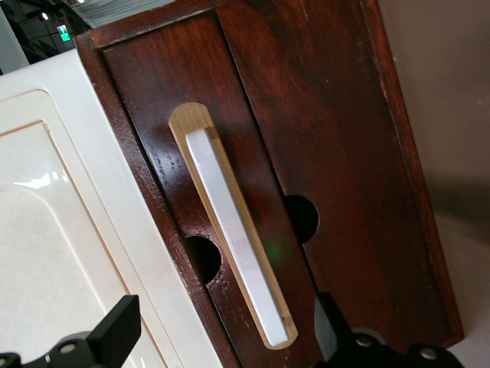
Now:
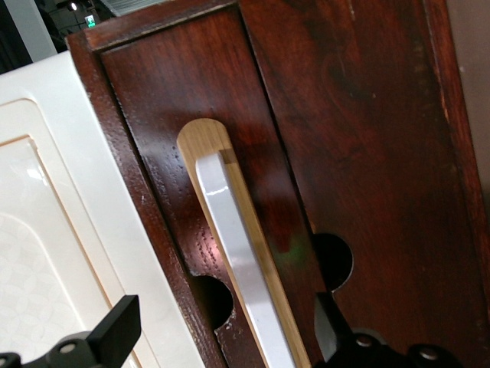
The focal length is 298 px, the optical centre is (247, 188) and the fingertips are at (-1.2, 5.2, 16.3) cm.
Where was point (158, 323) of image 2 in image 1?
[157, 279]
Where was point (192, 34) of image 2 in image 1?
[178, 34]
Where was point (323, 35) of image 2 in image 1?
[284, 33]
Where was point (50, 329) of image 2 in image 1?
[62, 291]
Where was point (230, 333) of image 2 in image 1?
[220, 287]
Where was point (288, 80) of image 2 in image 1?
[257, 70]
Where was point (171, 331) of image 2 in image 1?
[169, 286]
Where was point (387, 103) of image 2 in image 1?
[337, 86]
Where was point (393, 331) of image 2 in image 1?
[355, 276]
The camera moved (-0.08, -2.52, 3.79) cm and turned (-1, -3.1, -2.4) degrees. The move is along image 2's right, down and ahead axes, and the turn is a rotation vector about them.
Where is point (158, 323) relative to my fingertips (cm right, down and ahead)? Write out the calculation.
Match in image 1: (157, 279)
Lens distortion: small
Without the rotation = (157, 279) rotated by (1, 3.1, 2.4) degrees = (171, 269)
Parallax in y = 269 - 323 = -54 px
Pixels from centre = 269 - 188 = 81 px
Depth = (focal length * move down - pixels from centre * move ahead) / parallax = (298 * (-2.52) - 81 * 3.79) / (-54) = (-750.96 - 306.99) / (-54) = -1057.95 / (-54) = 19.6 cm
Right of the camera = (x - centre x) * depth / focal length = (158 - 247) * 19.6 / 298 = -5.9 cm
Down from the camera = (y - centre y) * depth / focal length = (323 - 188) * 19.6 / 298 = 8.9 cm
From the fingertips = (right, down, depth) - fingertips = (-5.9, 8.9, 19.6) - (-1.2, 5.2, 16.3) = (-4.7, 3.7, 3.3) cm
Between the fingers? no
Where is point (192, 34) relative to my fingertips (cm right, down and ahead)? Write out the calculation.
Match in image 1: (178, 34)
Lens distortion: small
Without the rotation = (178, 34) rotated by (1, 3.1, 2.4) degrees = (201, 27)
Parallax in x = 201 - 192 = 9 px, too small to triangulate
Depth by eye ~ 16.3 cm
Right of the camera = (x - centre x) * depth / focal length = (192 - 247) * 16.3 / 298 = -3.0 cm
Down from the camera = (y - centre y) * depth / focal length = (34 - 188) * 16.3 / 298 = -8.4 cm
From the fingertips = (right, down, depth) - fingertips = (-3.0, -8.4, 16.3) - (-1.2, 5.2, 16.3) = (-1.8, -13.6, 0.0) cm
Between the fingers? no
